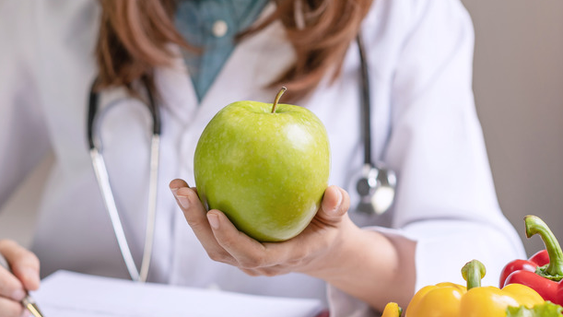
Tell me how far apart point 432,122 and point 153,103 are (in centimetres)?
39

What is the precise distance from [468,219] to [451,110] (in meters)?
0.16

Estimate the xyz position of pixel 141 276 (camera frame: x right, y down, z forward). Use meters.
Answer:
(-0.19, 0.16, 1.12)

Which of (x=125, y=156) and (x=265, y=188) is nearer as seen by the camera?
(x=265, y=188)

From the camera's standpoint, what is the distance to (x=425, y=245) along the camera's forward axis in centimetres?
95

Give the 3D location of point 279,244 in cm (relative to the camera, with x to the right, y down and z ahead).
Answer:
(0, 7, 68)

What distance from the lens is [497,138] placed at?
1.90 metres

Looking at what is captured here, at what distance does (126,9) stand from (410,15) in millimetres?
407

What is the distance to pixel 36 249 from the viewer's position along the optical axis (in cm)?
127

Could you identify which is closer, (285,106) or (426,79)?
(285,106)

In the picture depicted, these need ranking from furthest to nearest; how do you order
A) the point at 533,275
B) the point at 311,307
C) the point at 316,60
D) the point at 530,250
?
1. the point at 530,250
2. the point at 316,60
3. the point at 311,307
4. the point at 533,275

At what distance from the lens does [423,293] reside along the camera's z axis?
525mm

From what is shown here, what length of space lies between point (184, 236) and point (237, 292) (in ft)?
0.36

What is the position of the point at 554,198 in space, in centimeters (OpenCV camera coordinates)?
(62, 9, 186)

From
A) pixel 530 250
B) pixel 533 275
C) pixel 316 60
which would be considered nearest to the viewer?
pixel 533 275

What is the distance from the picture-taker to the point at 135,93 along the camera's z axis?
115cm

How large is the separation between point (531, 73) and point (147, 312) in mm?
1235

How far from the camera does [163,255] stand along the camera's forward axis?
117cm

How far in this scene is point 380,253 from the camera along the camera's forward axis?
0.92 meters

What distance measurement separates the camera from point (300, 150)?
2.10 ft

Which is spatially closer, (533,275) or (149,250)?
(533,275)

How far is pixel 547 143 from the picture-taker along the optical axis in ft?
6.11

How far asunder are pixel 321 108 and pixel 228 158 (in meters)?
0.51
